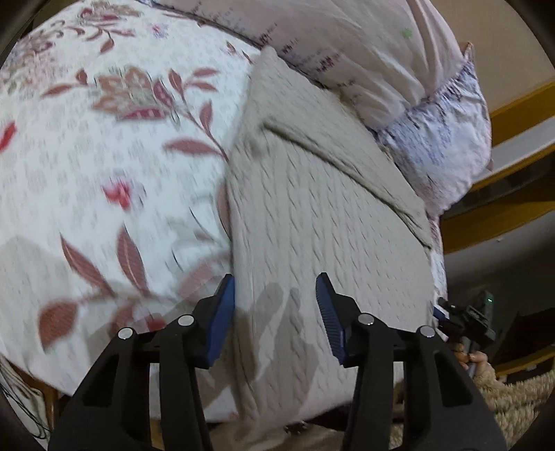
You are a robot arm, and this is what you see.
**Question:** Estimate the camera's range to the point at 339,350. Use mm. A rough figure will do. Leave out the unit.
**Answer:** 67

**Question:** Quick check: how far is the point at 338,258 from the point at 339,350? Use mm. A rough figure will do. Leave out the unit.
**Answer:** 114

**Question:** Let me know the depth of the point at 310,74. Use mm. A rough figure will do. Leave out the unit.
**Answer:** 273

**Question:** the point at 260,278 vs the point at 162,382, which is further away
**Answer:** point at 260,278

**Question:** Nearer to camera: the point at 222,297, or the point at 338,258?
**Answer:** point at 222,297

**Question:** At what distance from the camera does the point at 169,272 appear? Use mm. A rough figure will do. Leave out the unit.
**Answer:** 102

